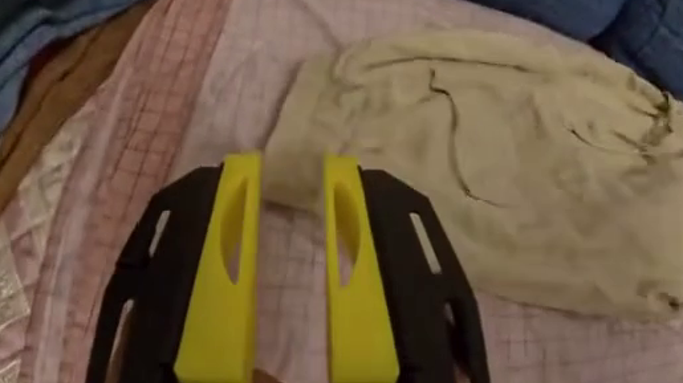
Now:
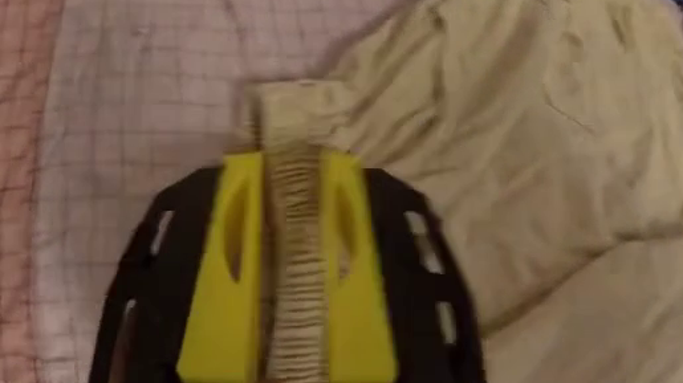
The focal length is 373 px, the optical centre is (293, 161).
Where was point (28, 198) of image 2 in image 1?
[174, 142]
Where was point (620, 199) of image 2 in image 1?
[619, 247]
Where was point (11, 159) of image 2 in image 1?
[166, 113]
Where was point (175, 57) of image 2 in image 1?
[299, 81]
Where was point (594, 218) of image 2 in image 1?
[596, 266]
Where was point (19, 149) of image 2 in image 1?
[174, 108]
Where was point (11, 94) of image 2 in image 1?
[174, 74]
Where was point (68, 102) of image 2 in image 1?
[218, 90]
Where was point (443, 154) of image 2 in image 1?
[475, 181]
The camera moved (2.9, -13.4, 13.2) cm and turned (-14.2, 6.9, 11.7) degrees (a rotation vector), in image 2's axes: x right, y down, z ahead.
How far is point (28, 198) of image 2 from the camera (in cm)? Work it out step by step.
Match in image 1: (174, 142)
Lens distortion: too large to triangulate
Depth ~ 29.8 cm
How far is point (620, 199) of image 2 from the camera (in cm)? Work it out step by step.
Match in image 1: (619, 247)
Lens distortion: too large to triangulate
Depth ~ 39.9 cm
